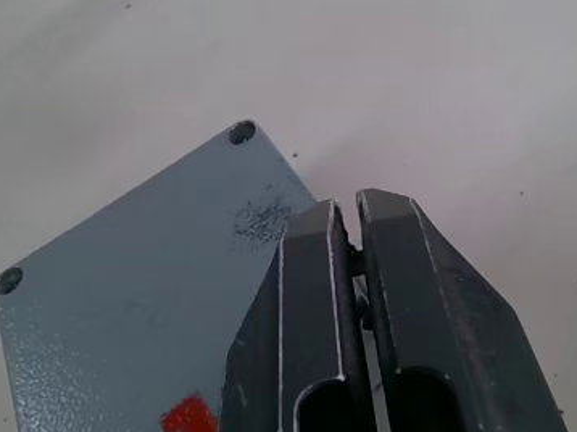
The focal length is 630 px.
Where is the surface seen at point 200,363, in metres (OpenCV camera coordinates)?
(-0.015, 0.026, 0.111)

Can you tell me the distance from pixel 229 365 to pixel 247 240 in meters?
0.047

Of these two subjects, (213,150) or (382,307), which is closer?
(382,307)

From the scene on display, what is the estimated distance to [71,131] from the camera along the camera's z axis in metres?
0.263

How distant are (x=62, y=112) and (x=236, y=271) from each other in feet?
0.603

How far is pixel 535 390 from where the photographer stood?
0.207 feet

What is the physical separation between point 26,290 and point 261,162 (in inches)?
2.26

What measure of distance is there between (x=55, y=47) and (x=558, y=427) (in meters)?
0.305

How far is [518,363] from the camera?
0.212 feet

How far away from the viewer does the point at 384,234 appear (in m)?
0.090

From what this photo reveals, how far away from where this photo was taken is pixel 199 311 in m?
0.119

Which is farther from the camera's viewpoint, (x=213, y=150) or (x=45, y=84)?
(x=45, y=84)

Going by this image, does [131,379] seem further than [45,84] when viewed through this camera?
No

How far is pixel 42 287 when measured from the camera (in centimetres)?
13.5

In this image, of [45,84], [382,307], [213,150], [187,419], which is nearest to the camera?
[382,307]

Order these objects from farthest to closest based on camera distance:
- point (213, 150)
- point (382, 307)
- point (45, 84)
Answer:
point (45, 84) > point (213, 150) > point (382, 307)

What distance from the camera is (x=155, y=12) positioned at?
30.7 centimetres

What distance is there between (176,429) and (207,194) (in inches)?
2.03

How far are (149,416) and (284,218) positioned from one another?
44 mm

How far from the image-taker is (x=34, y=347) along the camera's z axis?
0.125 m

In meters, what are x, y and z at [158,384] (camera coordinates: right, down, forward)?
(-0.023, 0.029, 0.111)

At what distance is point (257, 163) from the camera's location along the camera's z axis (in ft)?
0.456

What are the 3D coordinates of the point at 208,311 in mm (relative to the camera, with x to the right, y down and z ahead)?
(-15, 18, 118)
